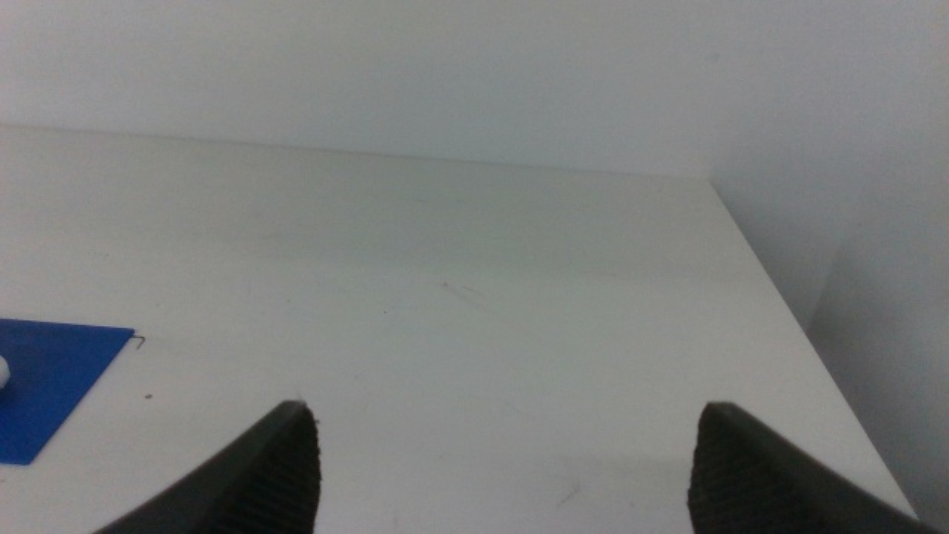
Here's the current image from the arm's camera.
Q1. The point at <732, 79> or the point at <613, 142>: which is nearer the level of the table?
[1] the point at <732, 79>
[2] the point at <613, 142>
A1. 2

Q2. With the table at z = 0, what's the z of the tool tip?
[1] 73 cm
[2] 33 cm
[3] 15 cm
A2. 3

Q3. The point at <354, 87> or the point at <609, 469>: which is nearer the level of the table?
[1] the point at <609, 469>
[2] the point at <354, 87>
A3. 1

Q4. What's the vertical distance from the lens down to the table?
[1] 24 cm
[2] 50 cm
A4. 1

